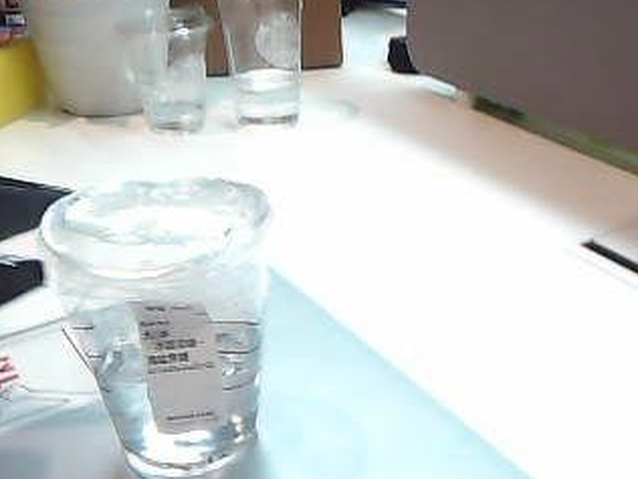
Operator: Can you tell how far the spot at pixel (3, 3) is from the camera, in centimetres? Leave out the unit.
Robot: 123.6
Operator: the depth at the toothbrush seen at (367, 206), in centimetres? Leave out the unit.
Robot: toothbrush not found
Operator: Tell me the distance from the viewpoint to the cup seen at (162, 324). In centimetres, please. Leave out the unit.
Robot: 38.4
